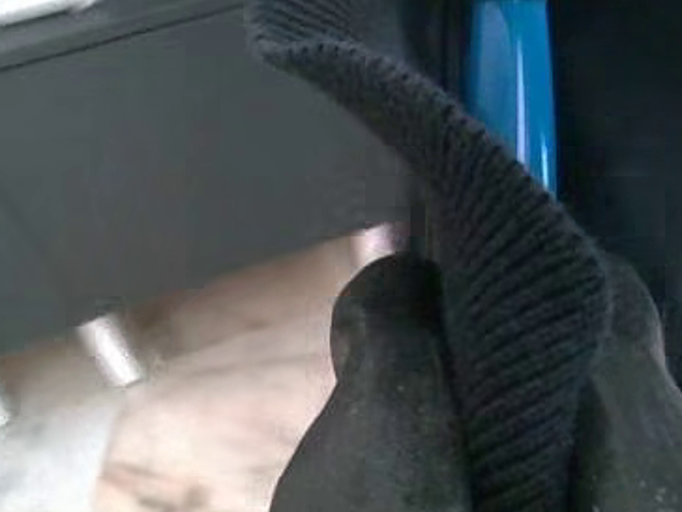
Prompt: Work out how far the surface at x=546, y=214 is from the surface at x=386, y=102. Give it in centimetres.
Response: 1.7 cm.

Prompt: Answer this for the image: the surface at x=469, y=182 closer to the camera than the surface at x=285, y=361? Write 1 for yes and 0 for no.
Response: 1

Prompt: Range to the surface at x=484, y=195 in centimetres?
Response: 6.1 cm.

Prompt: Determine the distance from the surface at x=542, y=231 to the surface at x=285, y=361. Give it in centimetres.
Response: 88.0 cm.

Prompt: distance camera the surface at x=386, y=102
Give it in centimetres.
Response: 6.6 cm.

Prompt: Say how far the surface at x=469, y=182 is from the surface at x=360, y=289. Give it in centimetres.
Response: 2.1 cm.

